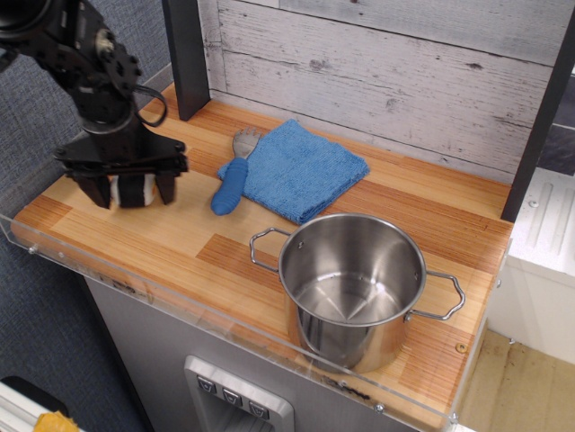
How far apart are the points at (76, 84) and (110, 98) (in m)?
0.023
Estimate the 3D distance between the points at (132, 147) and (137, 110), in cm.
3.9
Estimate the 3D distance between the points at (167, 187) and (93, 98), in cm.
11.1
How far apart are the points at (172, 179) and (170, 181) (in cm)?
0.3
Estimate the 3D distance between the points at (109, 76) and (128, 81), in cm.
2.8
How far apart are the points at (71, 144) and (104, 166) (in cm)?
3.0
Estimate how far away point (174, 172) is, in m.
0.448
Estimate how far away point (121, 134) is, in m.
0.406
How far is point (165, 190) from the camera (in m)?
0.466
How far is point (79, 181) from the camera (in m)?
0.448
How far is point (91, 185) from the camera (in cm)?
45.4
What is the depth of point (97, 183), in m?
0.464
